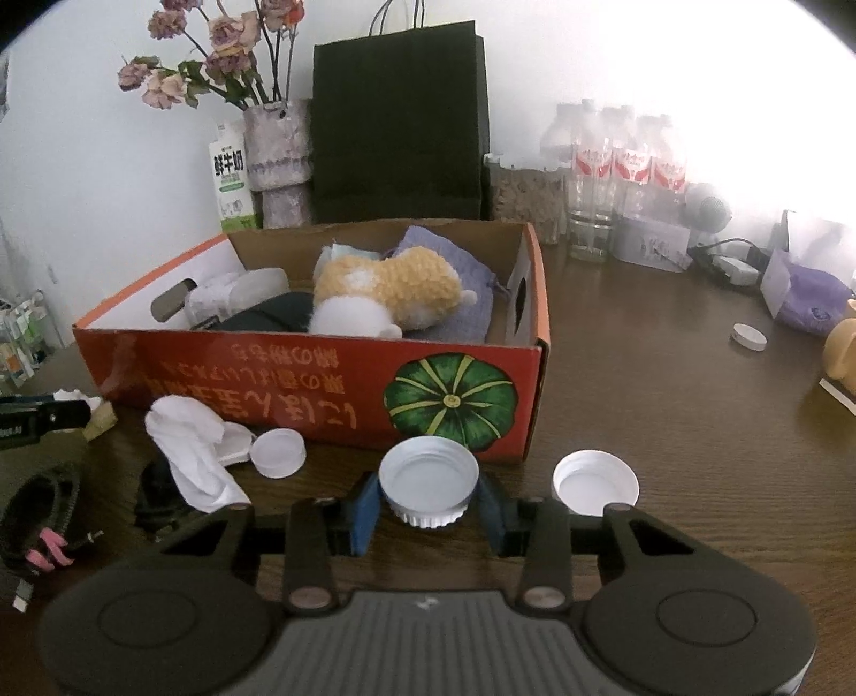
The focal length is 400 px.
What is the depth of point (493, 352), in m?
0.16
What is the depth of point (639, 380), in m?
0.26
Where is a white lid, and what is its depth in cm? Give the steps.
Location: (429, 480)
Edge pixels: (380, 461), (470, 499)
Span in pixels = √((470 − 380)² + (499 − 461)²) = 98 px
Physical span ≈ 3.6 cm
Depth = focal length × physical span ÷ span in pixels = 400 × 3.6 ÷ 98 = 14.7 cm
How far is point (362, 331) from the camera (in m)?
0.22
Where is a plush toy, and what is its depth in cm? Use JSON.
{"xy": [396, 289], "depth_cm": 25.2}
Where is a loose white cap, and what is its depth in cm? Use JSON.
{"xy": [594, 482], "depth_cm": 17.0}
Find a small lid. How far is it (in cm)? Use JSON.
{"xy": [749, 337], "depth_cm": 29.2}
